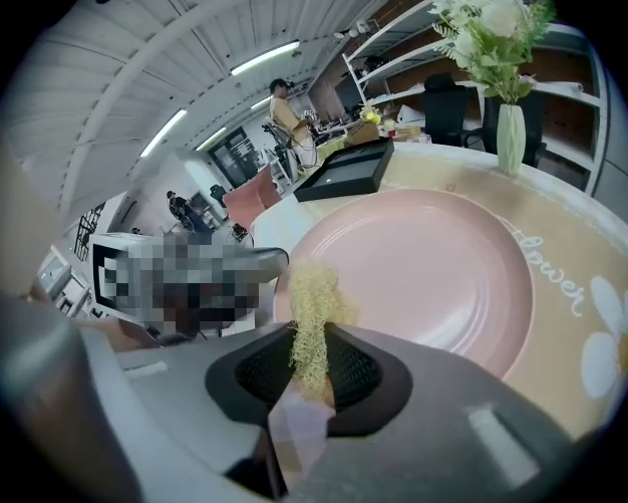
- Not the pixel distance, the real one: how far is pixel <200, 170> from pixel <239, 160> in centimeters? A rough figure will do. Use a full sentence.
- distance from pixel <200, 170> to pixel <239, 160> is roughly 135 cm
- i need the depth for pixel <371, 182>
Give it in centimeters. A rough figure will do. Use a full sentence.
- The estimated depth of pixel <371, 182> from the camera is 26 cm.
- which one closer to camera, pixel <449, 294> or pixel <327, 254>? Use a full sentence.
- Of pixel <327, 254> and pixel <449, 294>, the one nearer the lens is pixel <449, 294>.
- Range to pixel <376, 199> in centimeters? A rough figure will do. Use a full sentence.
- The distance from the camera to pixel <376, 199> is 21 cm.
